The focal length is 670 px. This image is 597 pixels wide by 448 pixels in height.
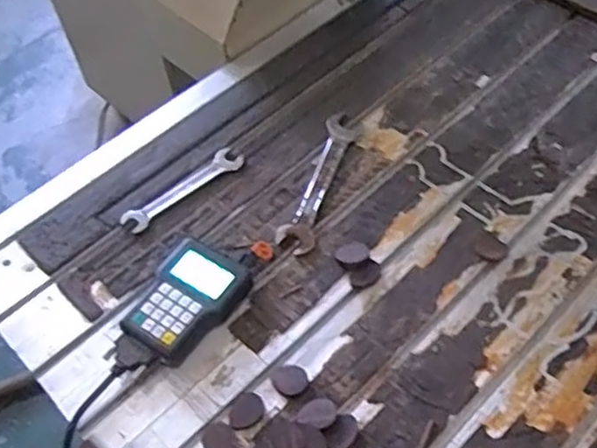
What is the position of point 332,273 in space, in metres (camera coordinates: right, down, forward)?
(0.044, 0.063, 0.865)

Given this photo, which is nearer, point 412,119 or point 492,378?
point 492,378

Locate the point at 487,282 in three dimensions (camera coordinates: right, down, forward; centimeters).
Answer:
(23.9, 7.4, 84.7)

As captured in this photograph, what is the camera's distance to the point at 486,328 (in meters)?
0.809

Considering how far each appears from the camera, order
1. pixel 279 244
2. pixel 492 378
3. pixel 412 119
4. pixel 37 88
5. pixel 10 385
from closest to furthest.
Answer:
pixel 492 378 < pixel 279 244 < pixel 412 119 < pixel 10 385 < pixel 37 88

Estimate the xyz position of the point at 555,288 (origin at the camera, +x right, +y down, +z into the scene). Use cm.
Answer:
(32.1, 8.0, 83.4)

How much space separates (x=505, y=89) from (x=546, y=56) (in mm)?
106

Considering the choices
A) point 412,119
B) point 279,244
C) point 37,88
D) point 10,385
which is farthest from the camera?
point 37,88

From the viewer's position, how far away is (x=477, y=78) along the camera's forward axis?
1063 millimetres

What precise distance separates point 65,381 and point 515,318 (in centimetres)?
54.6

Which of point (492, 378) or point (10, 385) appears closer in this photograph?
point (492, 378)

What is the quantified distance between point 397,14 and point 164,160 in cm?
48.0

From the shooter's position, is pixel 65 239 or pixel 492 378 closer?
pixel 492 378

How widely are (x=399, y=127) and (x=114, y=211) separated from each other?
432mm

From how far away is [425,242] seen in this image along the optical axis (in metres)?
0.884

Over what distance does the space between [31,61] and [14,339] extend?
1.723 meters

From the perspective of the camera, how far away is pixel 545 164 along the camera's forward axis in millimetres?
950

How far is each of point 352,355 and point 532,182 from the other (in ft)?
1.192

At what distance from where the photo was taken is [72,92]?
2228 mm

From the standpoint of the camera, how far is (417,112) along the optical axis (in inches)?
40.56

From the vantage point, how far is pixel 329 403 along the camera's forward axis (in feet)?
2.493

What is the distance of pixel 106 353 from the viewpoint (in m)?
0.814

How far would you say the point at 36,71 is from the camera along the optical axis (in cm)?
228.3
